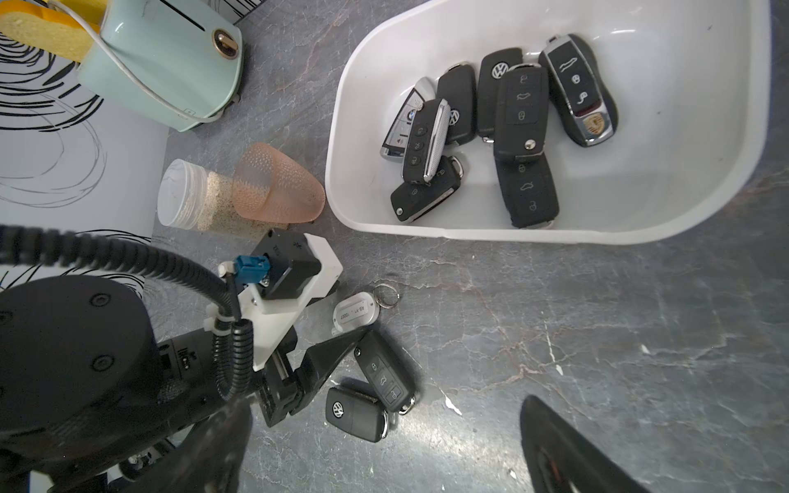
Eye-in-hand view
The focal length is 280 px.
The left/right gap between the gripper fingers and the black VW-badged car key at (456, 89) measures 5.7 cm right.
For pointing at the black VW-badged car key at (456, 89), the required shift in the wrist image is up.
To face the logo at (499, 69) head-on, the hand should translate 8.7 cm right and 10.7 cm up.
The fingertips will meet the white rounded plastic storage box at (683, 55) after a gripper-frame move of 18.2 cm right, 11.0 cm up and 14.0 cm forward.
The black VW-badged car key at (456, 89) sits 23.6 cm from the camera.
